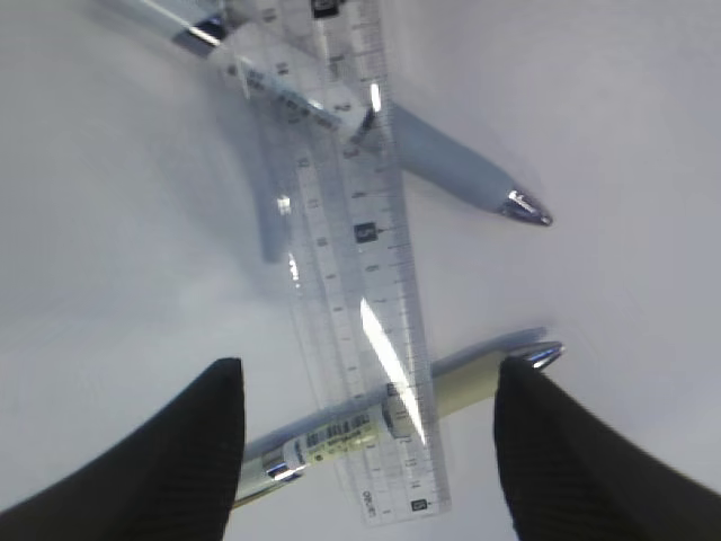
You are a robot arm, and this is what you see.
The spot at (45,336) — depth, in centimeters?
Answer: 14.6 cm
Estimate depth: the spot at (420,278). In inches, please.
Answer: 5.8 in
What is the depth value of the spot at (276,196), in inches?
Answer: 5.2 in
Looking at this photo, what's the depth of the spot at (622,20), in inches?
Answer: 4.7 in
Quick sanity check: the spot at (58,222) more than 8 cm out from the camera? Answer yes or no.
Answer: yes
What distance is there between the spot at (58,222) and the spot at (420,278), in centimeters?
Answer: 8.9 cm
